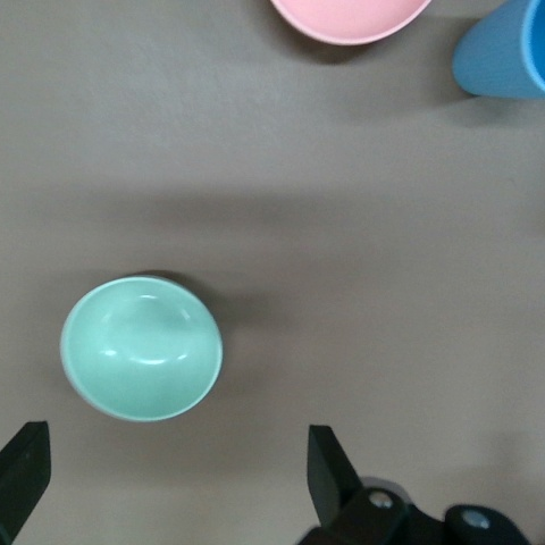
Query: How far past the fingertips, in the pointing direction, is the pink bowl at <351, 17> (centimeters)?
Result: Roughly 19.4 centimeters ahead of the tips.
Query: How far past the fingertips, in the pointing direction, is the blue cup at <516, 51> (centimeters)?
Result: Roughly 12.6 centimeters ahead of the tips.
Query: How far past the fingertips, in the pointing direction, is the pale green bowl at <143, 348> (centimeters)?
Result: Roughly 25.5 centimeters ahead of the tips.
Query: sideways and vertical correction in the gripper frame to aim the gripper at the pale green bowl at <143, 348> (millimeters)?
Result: You'd move 52 millimeters left and 41 millimeters down.
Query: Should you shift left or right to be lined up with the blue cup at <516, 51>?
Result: For the blue cup at <516, 51>, it's right.
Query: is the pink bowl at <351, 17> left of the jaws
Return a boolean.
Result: false
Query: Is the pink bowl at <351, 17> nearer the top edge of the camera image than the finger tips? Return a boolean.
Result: True.
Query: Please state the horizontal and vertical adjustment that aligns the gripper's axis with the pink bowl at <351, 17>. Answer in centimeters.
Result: Move 11.9 centimeters right and 23.4 centimeters up.
